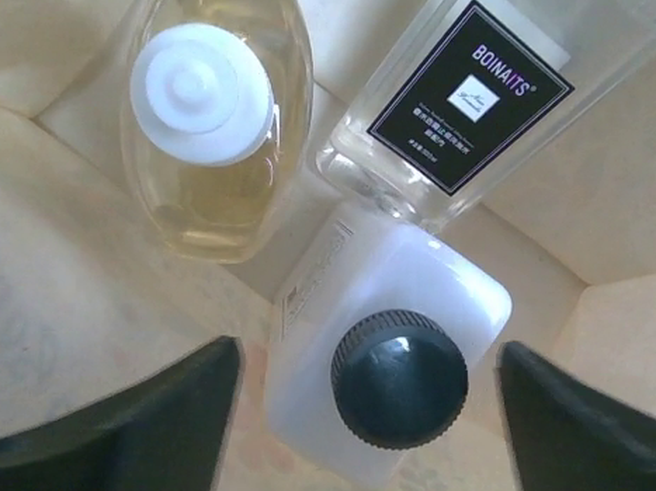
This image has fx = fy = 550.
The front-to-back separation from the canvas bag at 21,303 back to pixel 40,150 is 90 mm.
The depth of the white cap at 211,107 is 120 mm.
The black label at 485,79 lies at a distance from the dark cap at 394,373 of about 128 mm.
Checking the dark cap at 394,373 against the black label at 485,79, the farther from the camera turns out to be the black label.
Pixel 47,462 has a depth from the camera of 69 mm.
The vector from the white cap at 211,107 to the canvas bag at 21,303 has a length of 69 mm.
